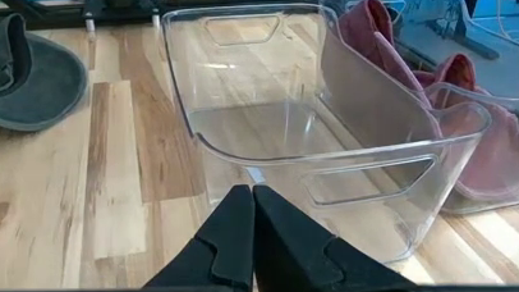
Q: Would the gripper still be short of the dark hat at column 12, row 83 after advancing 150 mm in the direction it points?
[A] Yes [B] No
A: A
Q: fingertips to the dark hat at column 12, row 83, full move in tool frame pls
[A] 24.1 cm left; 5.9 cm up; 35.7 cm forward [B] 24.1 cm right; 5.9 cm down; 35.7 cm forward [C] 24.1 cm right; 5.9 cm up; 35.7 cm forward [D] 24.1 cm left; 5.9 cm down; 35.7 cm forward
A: D
